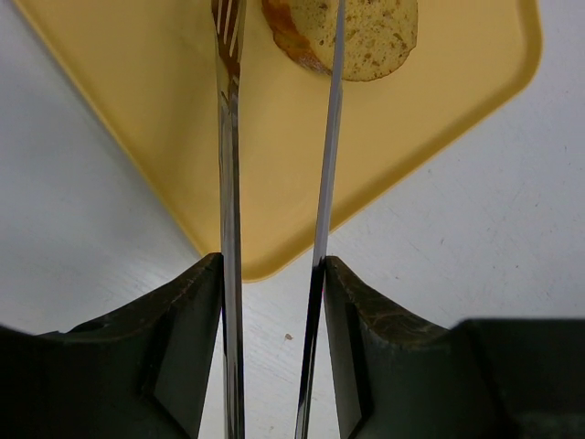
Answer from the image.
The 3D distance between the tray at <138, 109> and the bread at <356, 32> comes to 12.9 cm.
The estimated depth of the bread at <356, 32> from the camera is 20.3 cm.
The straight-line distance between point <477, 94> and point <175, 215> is 24.8 cm.
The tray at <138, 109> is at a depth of 19.3 cm.
